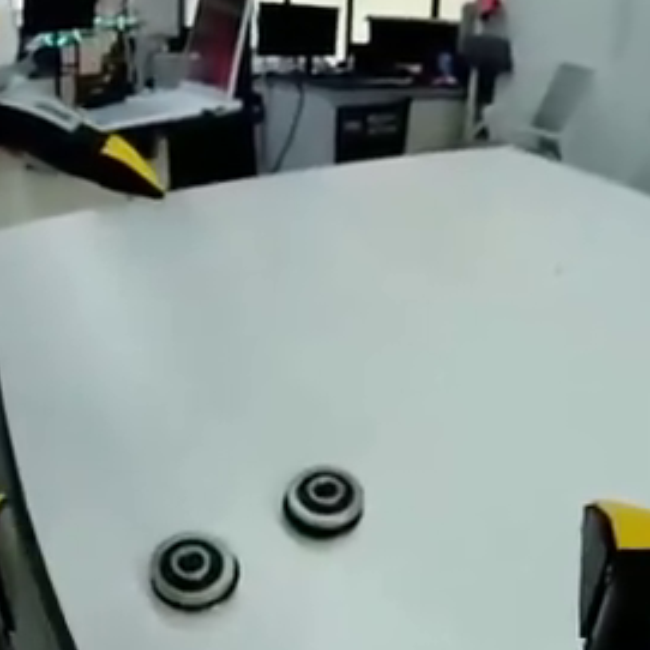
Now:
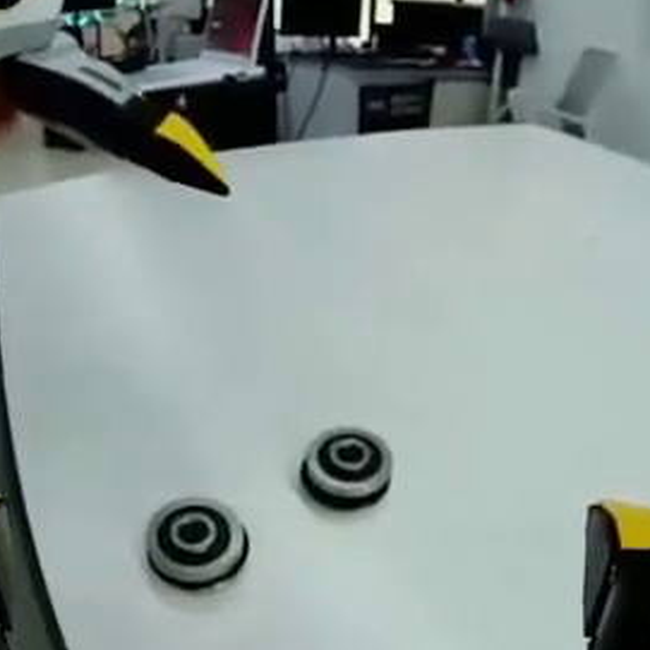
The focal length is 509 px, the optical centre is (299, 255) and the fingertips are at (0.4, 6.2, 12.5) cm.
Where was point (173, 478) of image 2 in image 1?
[167, 508]
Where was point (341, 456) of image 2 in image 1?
[318, 492]
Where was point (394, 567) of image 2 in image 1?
[374, 591]
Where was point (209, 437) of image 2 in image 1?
[194, 469]
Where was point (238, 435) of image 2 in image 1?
[222, 467]
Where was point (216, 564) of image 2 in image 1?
[212, 589]
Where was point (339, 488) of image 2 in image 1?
[317, 520]
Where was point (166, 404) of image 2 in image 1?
[157, 441]
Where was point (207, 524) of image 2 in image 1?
[202, 555]
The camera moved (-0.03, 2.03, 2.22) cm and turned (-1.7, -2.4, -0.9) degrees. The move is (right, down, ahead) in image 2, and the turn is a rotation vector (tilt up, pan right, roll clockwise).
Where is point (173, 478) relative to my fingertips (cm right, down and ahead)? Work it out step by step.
Same point in image 1: (167, 508)
Lens distortion: too large to triangulate
Estimated depth ≈ 23.3 cm
Right of the camera ≈ -6.3 cm
Down from the camera ≈ 11.2 cm
From the fingertips = (right, down, depth) - fingertips = (-6.3, 11.2, 23.3) - (0.4, 6.2, 12.5) = (-6.7, 5.0, 10.8) cm
Would closing now pinch that exact spot? no
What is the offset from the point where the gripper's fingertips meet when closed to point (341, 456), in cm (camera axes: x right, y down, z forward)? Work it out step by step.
Same point in image 1: (318, 492)
Lens distortion: too large to triangulate
Estimated depth ≈ 22.9 cm
Right of the camera ≈ 2.0 cm
Down from the camera ≈ 9.6 cm
From the fingertips = (right, down, depth) - fingertips = (2.0, 9.6, 22.9) - (0.4, 6.2, 12.5) = (1.6, 3.4, 10.4) cm
Would closing now pinch that exact spot? no
